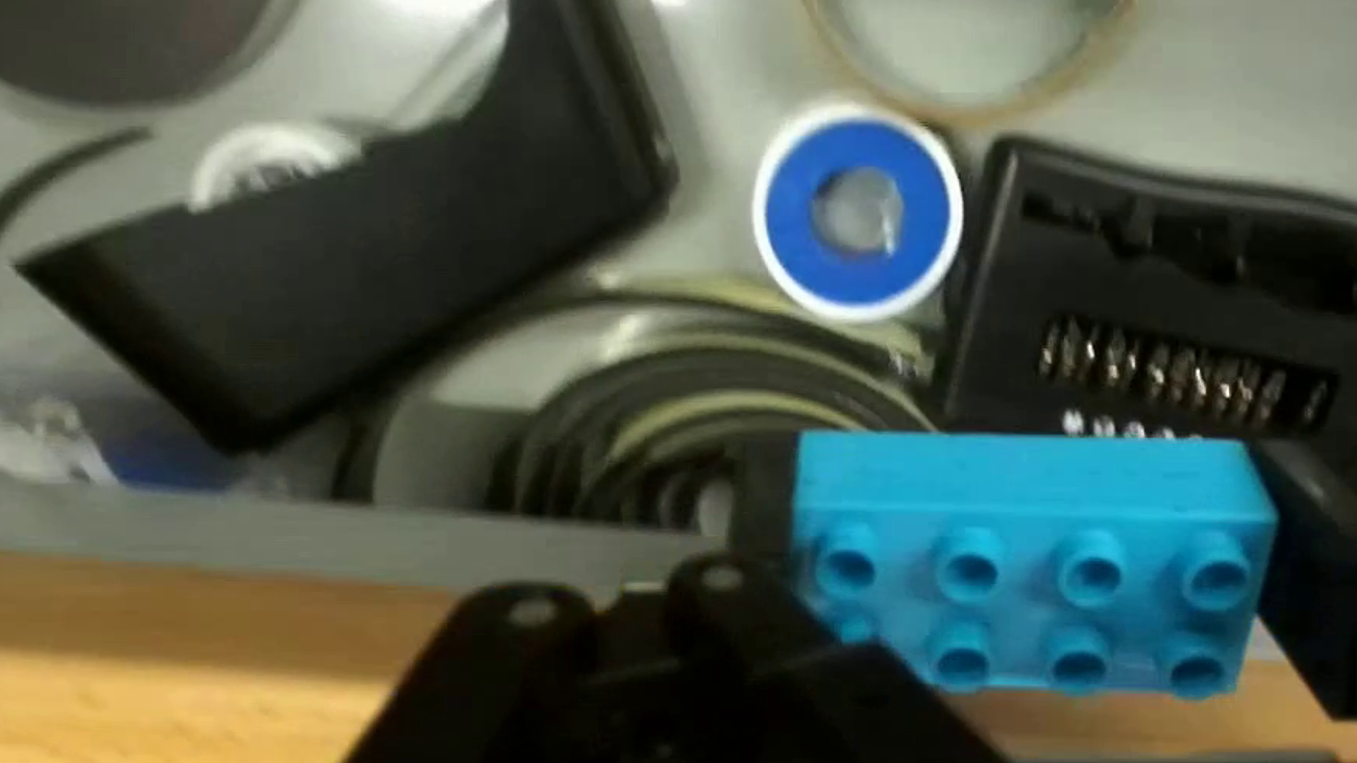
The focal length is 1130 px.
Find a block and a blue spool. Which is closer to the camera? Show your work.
Block: pixel (1033, 557), depth ~ 15.1 cm
Blue spool: pixel (796, 210), depth ~ 33.6 cm
Compare the depths: 15.1 < 33.6
Answer: block
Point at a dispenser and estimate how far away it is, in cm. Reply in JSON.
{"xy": [418, 244], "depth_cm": 33.4}
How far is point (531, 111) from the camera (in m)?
0.326
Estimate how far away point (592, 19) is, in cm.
32.3
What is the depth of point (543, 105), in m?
0.326
